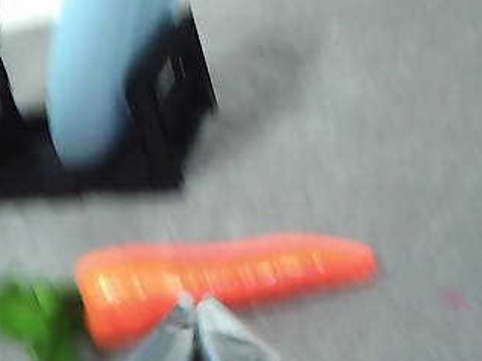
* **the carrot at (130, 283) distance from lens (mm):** 309
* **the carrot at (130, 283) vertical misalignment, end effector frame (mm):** down: 80
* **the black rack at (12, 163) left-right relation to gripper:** left
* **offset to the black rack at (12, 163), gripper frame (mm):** left: 135 / down: 92 / forward: 356
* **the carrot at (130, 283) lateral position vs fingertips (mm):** left: 30
